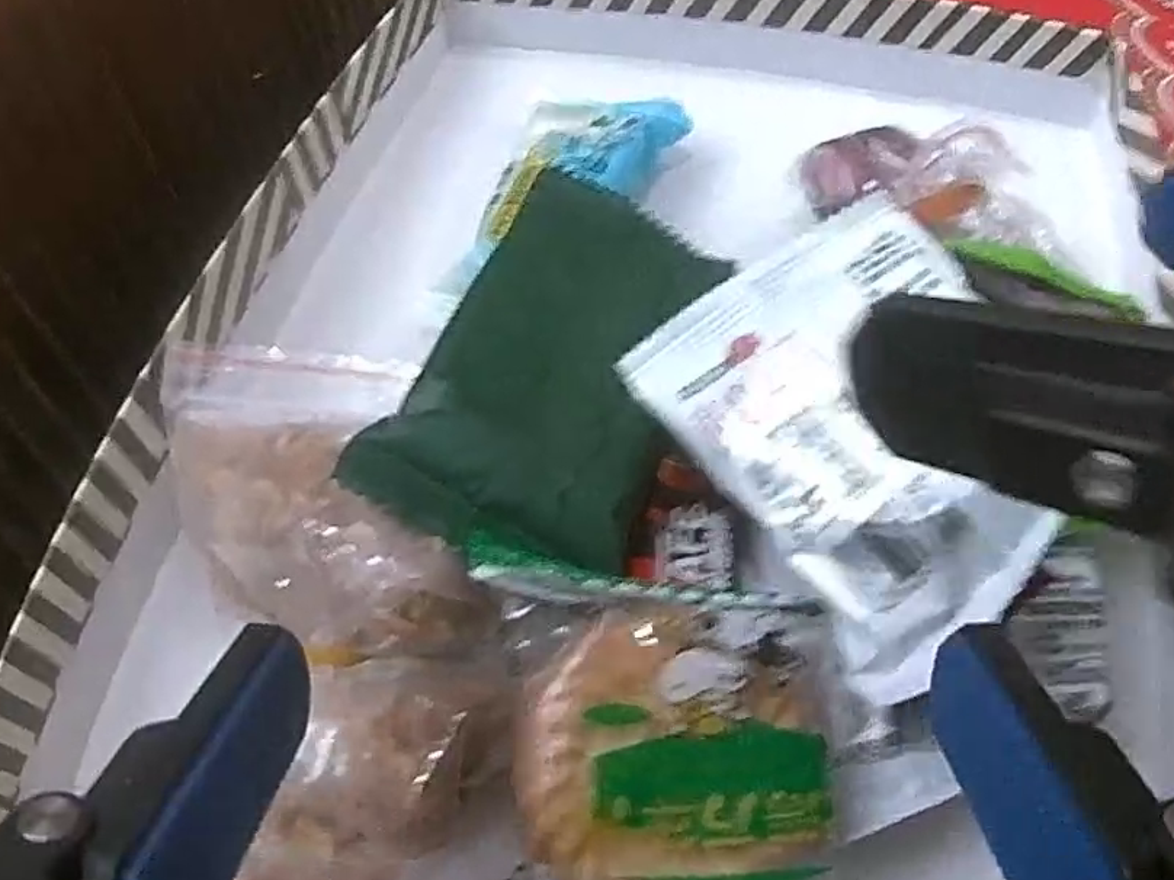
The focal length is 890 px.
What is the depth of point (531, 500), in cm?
15.3
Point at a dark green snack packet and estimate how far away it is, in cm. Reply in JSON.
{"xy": [520, 436], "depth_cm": 15.7}
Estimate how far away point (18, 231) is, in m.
0.320
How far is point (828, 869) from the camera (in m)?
0.123
